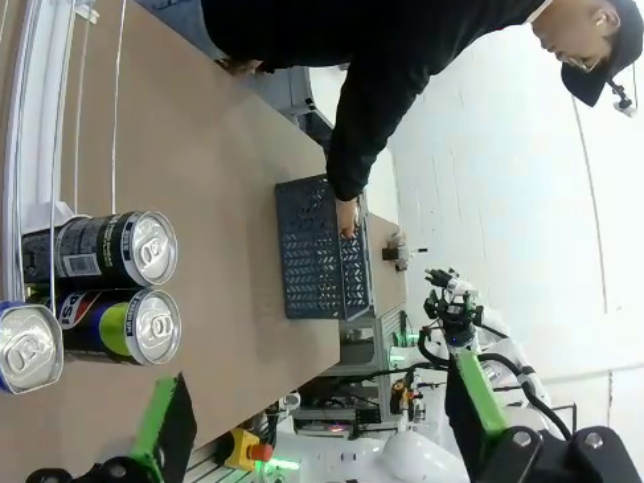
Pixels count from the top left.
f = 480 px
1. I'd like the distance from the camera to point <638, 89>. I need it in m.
Depth: 3.619 m.
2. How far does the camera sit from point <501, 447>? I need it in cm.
The depth is 9.7 cm.
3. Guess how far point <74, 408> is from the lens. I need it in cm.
40.5 cm.
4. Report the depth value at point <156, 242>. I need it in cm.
Depth: 33.9 cm.
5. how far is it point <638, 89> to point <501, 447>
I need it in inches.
188.6 in or so.
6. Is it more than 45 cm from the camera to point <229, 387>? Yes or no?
Yes
